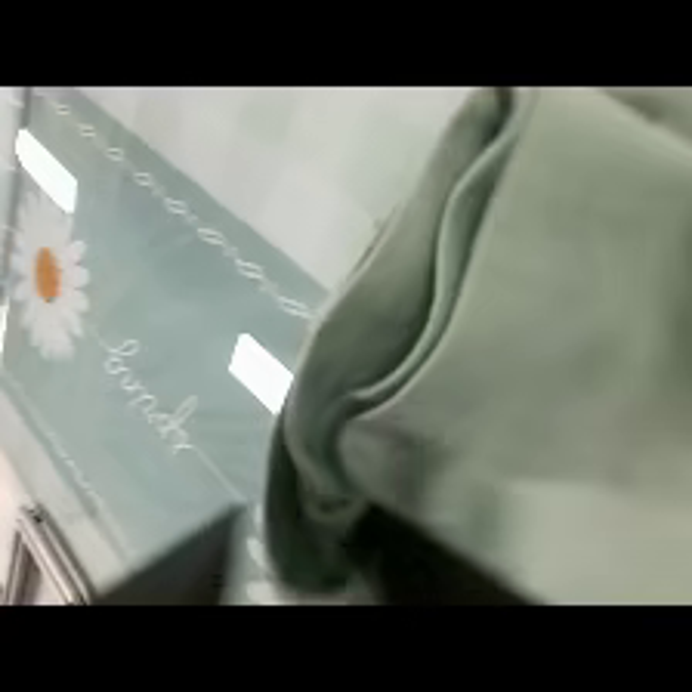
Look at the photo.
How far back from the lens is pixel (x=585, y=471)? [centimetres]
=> roughly 23.8 cm
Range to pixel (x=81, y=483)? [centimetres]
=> roughly 52.9 cm
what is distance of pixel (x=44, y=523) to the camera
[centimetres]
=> roughly 57.1 cm
